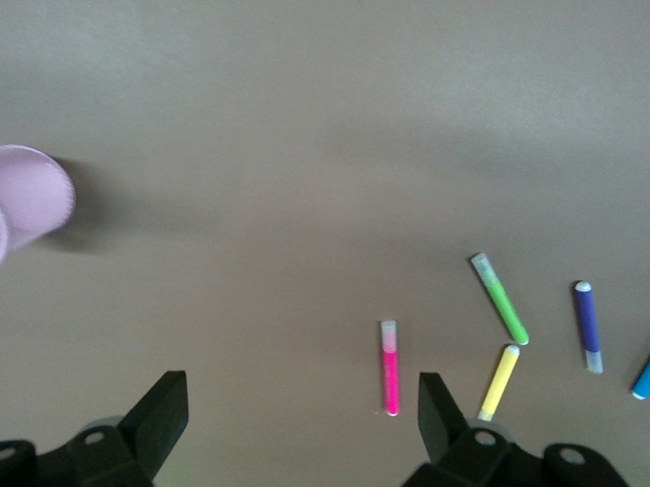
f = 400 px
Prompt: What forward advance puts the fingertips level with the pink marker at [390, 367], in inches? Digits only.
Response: 11.0

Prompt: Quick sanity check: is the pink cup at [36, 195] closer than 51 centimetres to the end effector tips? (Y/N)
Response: Y

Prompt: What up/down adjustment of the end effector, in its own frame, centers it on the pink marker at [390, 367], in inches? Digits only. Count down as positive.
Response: 4.0

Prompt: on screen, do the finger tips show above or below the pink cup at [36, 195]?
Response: below

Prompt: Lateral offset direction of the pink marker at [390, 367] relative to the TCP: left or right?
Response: right

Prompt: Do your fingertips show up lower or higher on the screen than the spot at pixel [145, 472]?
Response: higher

